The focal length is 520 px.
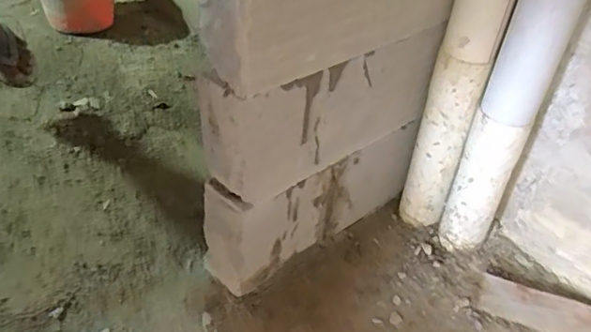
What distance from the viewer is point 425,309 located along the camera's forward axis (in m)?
0.913

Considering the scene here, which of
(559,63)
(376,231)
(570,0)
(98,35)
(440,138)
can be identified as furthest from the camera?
(98,35)

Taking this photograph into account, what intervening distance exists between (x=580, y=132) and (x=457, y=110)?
0.643 feet

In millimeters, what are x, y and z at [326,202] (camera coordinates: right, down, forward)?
(57, 66, 951)

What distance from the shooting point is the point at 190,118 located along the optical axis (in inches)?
52.86

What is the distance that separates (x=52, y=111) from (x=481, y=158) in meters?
0.996

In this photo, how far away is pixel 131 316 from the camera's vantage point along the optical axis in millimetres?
852

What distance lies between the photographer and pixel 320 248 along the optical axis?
1.012m

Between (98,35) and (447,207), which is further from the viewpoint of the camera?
(98,35)

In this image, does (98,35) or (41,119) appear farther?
(98,35)

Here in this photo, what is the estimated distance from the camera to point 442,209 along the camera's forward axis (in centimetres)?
102.5

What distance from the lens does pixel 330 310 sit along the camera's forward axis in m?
0.893

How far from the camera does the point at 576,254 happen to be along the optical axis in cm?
94.5

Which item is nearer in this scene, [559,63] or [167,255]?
[559,63]

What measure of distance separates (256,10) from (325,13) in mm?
115

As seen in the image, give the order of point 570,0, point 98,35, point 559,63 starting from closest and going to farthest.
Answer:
point 570,0, point 559,63, point 98,35

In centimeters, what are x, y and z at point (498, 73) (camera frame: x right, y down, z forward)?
(32.0, -14.6, 82.4)

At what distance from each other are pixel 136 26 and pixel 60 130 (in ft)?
1.994

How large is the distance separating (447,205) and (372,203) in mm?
146

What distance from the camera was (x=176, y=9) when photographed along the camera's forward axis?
1717mm

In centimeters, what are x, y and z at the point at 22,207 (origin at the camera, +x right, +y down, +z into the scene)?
(-53.3, 8.2, 102.4)

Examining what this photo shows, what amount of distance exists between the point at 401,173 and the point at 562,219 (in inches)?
11.91

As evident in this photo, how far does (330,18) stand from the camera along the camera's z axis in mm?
677
